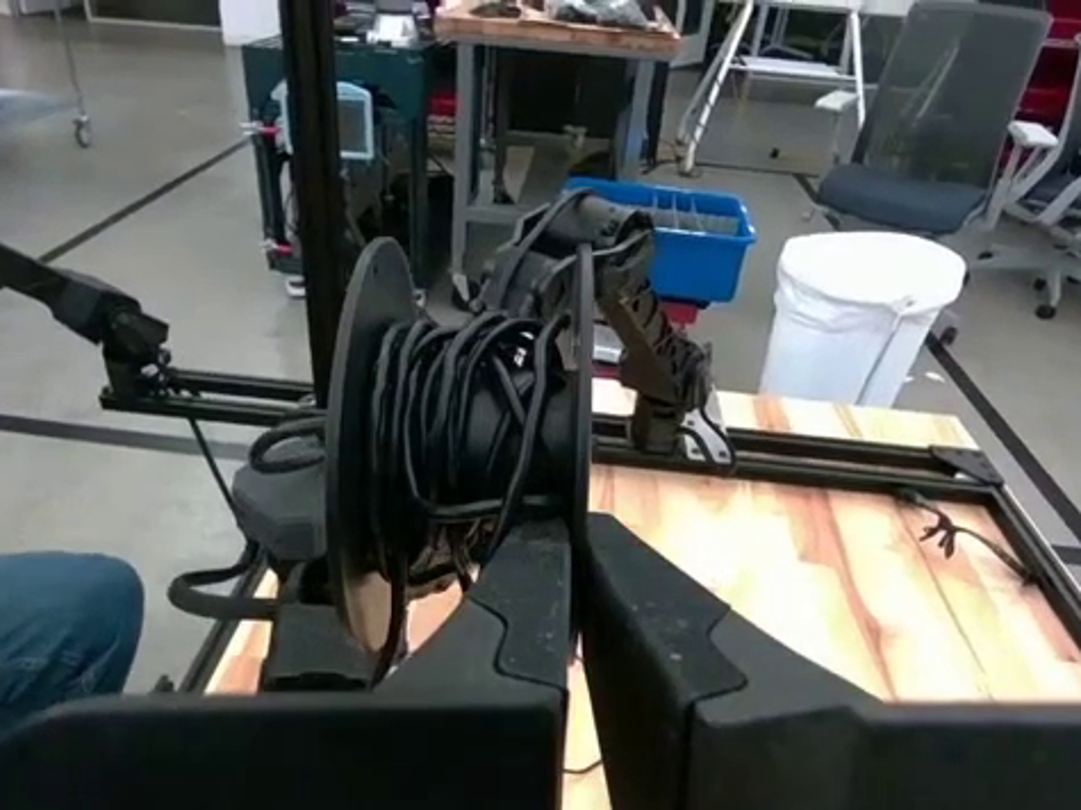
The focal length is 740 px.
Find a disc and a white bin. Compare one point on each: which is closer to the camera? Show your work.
Disc: pixel (376, 299), depth ≈ 13.1 cm
White bin: pixel (868, 283), depth ≈ 175.3 cm
Comparison: 13.1 < 175.3
Answer: disc
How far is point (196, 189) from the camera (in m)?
3.71
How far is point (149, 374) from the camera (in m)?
0.84
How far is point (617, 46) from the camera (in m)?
2.21
